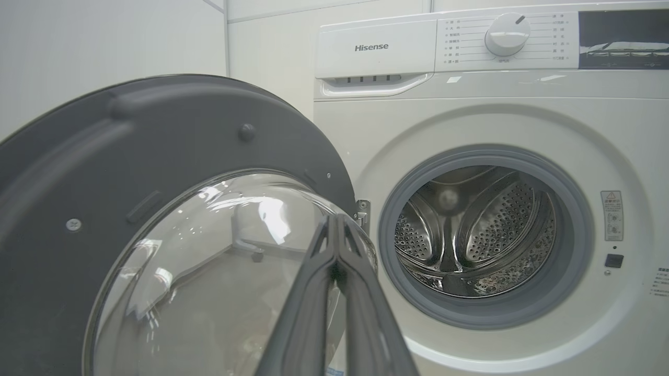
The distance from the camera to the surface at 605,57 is 334 mm.
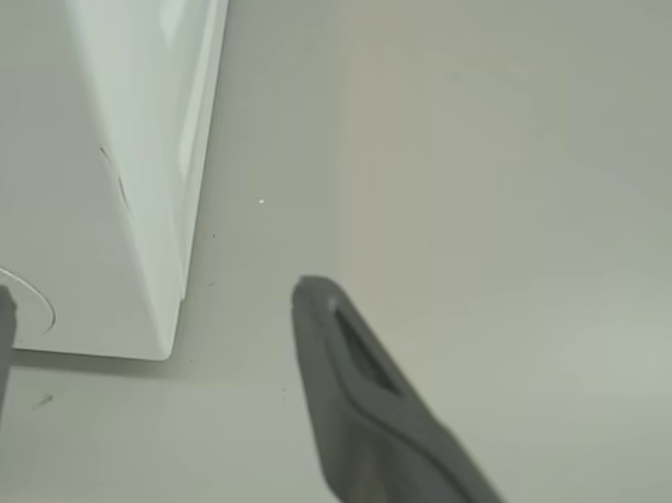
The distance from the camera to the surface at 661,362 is 439 mm.
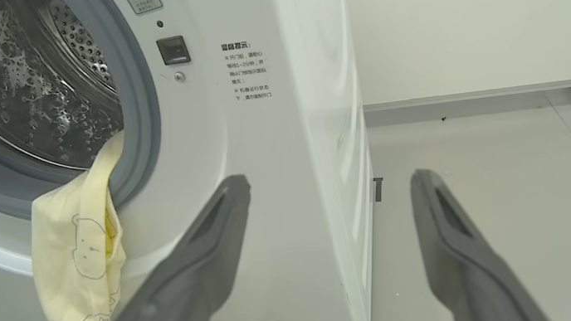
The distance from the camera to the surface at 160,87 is 355 mm.
